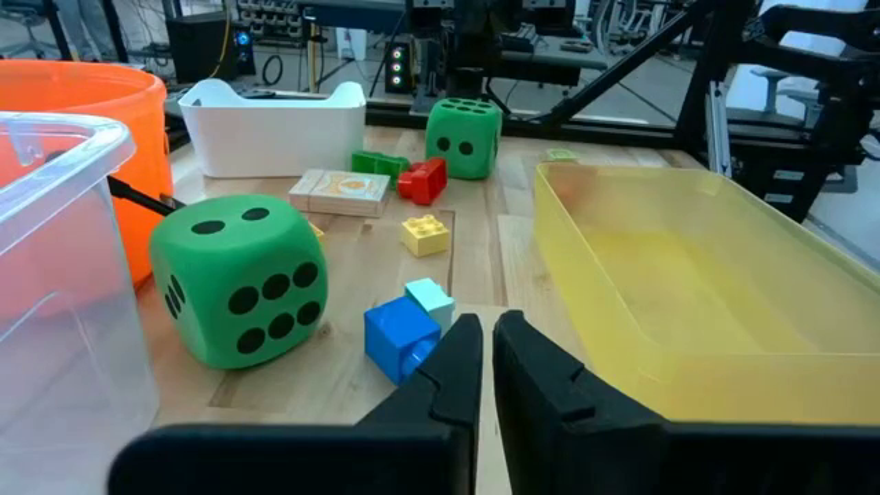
Q: Suppose a toy car drives from the green die at 237,256 straight to the photo's right side. Does it have to cross the middle of the photo?
A: yes
Q: In a mirror-image copy of this picture, where would the small blue brick at 402,332 be relative to the green die at 237,256: left or right?
A: left
